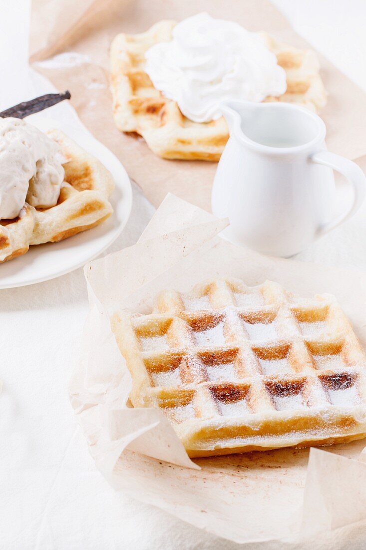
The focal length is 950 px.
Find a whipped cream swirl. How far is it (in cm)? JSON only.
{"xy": [212, 67], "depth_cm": 58.0}
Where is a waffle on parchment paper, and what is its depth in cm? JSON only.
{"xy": [167, 111], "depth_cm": 57.7}
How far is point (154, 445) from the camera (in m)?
0.389
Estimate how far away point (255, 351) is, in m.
0.438
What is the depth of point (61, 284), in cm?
48.8
